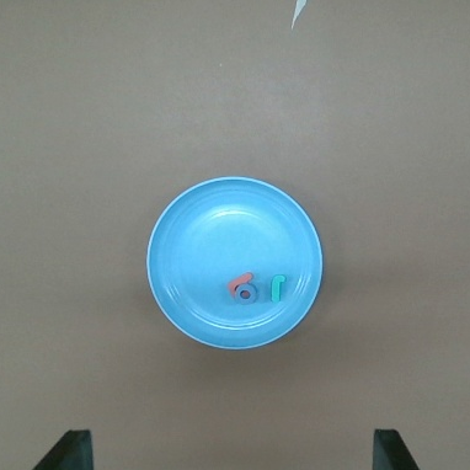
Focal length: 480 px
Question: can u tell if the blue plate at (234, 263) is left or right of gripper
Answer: left

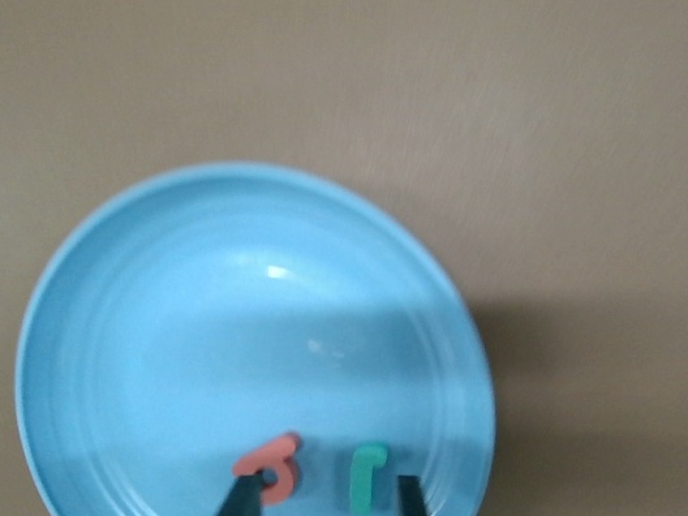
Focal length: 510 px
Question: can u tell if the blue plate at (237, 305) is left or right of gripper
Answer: left

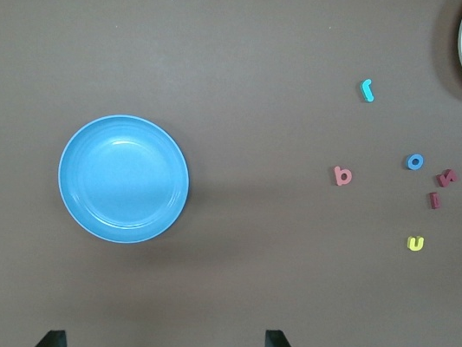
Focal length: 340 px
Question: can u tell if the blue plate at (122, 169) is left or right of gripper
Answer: left

